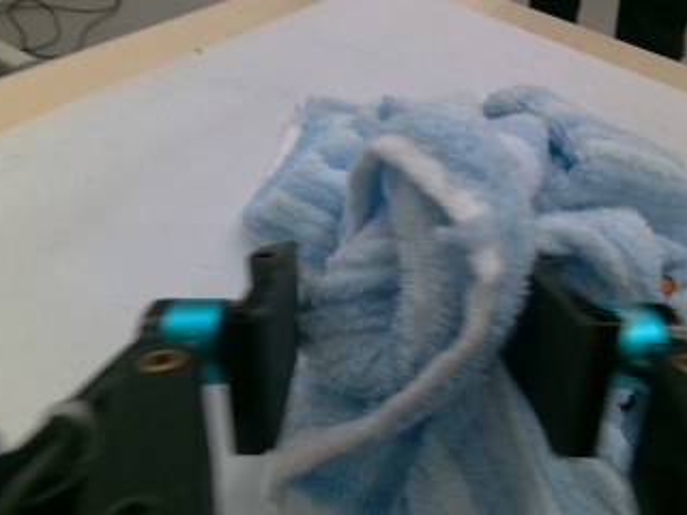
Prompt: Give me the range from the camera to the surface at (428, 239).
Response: 7.5 cm

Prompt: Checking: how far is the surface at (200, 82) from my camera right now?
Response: 24.4 cm

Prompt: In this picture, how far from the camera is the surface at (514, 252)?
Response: 7.1 cm

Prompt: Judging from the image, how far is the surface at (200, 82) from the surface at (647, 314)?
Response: 23.3 cm

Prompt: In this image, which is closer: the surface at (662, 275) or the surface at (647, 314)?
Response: the surface at (647, 314)

